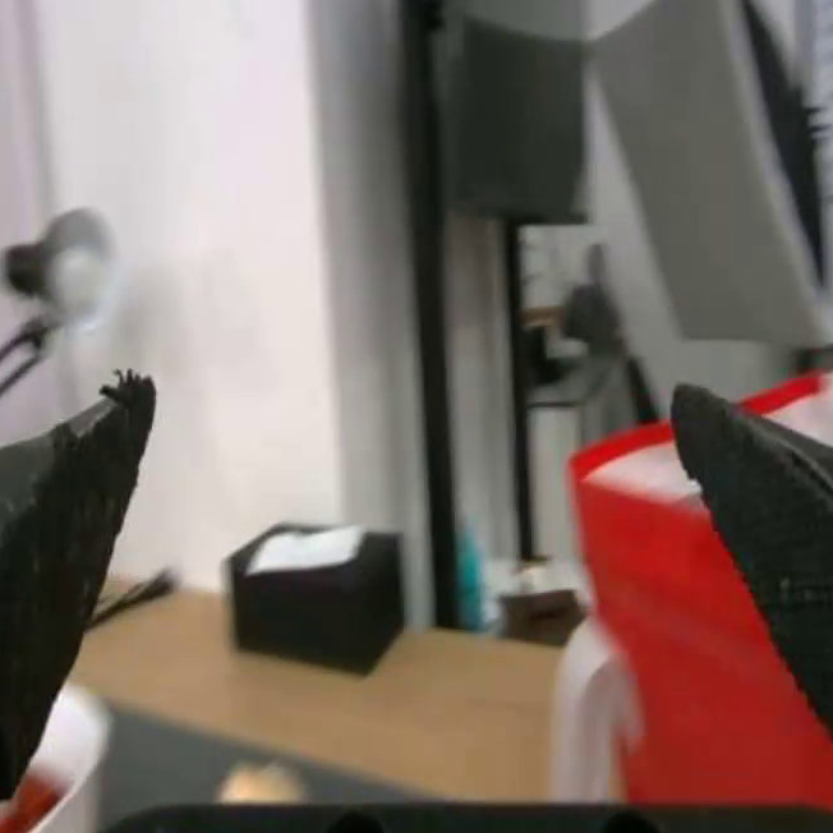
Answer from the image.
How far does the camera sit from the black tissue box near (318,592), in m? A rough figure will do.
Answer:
Approximately 0.72 m.
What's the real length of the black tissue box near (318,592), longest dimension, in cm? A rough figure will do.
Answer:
About 22 cm.
